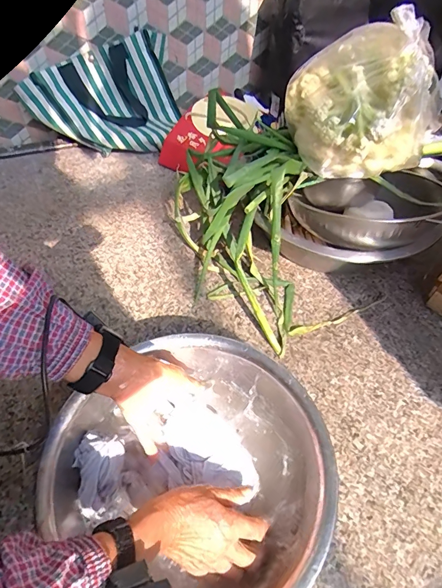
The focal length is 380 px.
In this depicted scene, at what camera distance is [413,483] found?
0.541 meters

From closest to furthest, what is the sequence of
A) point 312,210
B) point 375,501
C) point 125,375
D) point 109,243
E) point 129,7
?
point 125,375 < point 375,501 < point 312,210 < point 109,243 < point 129,7

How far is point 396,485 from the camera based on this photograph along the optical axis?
0.540m

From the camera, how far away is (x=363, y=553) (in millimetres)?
486

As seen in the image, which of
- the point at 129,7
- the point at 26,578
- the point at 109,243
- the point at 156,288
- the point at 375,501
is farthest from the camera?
the point at 129,7

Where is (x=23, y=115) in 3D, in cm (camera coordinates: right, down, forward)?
(-53.1, -48.0, 101.0)

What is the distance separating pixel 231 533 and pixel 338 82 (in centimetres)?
71.0

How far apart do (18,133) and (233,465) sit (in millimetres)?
1054

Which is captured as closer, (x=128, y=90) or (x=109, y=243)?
(x=109, y=243)

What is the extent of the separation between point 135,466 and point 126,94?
0.944m

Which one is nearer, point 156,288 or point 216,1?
point 156,288

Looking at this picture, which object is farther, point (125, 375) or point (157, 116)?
point (157, 116)

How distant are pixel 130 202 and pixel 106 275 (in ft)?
0.785

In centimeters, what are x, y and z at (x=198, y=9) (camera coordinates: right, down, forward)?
(-6.0, -76.9, 101.1)

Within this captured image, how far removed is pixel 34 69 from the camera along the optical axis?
92.0cm

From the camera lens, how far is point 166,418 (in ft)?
1.778

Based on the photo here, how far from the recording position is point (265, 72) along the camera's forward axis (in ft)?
3.959

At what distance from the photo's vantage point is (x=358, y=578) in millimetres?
469

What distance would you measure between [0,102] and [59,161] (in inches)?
7.35

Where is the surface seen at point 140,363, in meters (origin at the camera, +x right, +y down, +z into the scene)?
(-0.094, 0.082, 0.440)

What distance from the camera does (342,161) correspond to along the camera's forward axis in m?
0.656

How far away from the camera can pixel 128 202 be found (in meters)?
0.923

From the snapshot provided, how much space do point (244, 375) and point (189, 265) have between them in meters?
0.312
